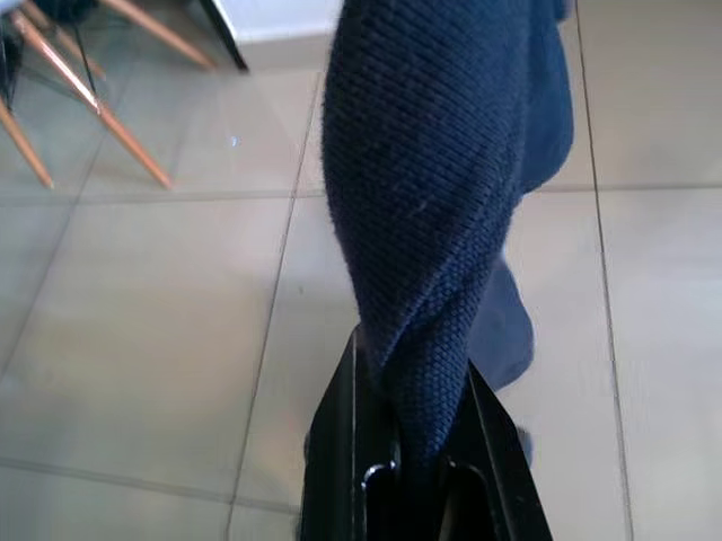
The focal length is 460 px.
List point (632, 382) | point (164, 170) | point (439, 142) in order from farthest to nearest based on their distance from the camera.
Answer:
point (164, 170) > point (632, 382) > point (439, 142)

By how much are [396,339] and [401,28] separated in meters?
0.041

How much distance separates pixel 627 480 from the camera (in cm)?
66.1

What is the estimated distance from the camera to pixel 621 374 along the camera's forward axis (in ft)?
2.348

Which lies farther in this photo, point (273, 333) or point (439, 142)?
point (273, 333)

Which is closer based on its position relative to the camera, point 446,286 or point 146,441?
point 446,286

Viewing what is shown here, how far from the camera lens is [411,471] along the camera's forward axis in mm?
66

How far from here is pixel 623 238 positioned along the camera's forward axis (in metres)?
0.803

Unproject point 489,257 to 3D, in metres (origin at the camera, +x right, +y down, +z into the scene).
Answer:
(0.018, -0.001, 0.063)

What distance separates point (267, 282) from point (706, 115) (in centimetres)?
89.5

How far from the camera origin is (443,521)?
67 millimetres

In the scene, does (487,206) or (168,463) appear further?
(168,463)

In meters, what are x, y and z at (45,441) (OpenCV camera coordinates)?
(-0.591, 0.340, 0.863)

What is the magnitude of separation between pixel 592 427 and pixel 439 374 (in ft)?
2.492

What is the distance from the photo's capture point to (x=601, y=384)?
2.348 feet

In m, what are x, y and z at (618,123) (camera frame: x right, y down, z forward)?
(0.510, -0.272, 0.893)

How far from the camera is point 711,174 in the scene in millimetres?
817

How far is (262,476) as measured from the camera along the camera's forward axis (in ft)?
2.521

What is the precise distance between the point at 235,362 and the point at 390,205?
84.7 centimetres

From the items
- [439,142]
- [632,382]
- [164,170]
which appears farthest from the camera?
[164,170]

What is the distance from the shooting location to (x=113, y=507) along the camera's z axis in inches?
31.27

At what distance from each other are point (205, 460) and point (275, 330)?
0.252 meters

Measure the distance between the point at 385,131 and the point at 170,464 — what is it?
2.945 ft
